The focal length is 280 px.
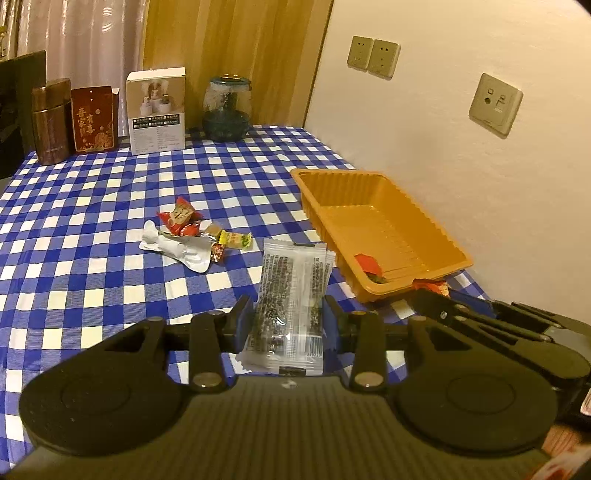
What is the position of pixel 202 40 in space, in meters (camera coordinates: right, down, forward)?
(-0.215, -0.488, 0.551)

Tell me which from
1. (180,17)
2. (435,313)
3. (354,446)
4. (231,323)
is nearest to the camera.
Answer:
(354,446)

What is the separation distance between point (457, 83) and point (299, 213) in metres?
0.387

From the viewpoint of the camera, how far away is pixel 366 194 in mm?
524

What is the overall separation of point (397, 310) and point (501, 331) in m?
0.244

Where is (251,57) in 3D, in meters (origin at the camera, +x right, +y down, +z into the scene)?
(-0.098, -0.481, 0.638)

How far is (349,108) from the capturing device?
0.653 m

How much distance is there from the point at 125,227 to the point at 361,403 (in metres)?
0.417

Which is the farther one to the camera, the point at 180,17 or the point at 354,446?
the point at 180,17

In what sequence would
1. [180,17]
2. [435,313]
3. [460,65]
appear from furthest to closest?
[180,17]
[460,65]
[435,313]

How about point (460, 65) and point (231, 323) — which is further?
point (460, 65)

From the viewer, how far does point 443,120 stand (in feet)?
1.400

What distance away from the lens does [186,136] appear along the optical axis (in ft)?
2.154

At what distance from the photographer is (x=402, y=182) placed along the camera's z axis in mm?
548

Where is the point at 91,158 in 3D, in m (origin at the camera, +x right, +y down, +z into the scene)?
(-0.455, -0.174, 0.507)

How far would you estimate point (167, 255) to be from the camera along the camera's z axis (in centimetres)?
34.7

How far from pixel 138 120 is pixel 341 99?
0.515 meters

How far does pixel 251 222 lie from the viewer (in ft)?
1.424

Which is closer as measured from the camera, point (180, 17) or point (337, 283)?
point (337, 283)

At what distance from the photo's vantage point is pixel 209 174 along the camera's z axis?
528 millimetres

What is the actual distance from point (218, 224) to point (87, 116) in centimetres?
43.0

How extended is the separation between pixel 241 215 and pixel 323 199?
15.4 centimetres

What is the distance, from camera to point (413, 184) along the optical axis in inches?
20.61
